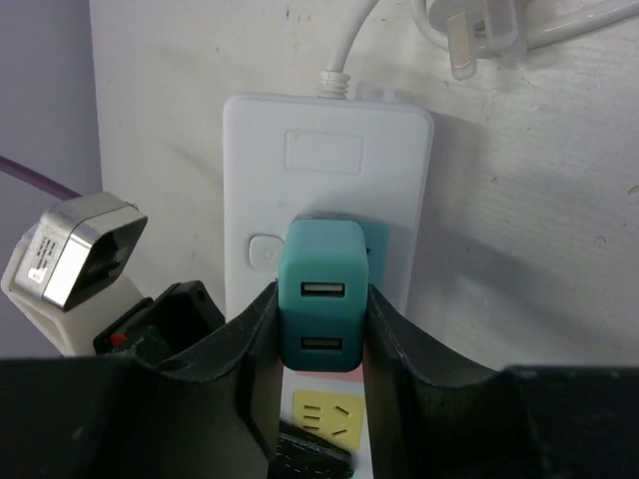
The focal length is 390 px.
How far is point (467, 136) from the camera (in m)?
0.156
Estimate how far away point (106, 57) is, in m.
0.419
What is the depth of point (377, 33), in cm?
17.6
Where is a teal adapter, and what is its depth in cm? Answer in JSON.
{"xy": [322, 288], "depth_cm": 11.5}
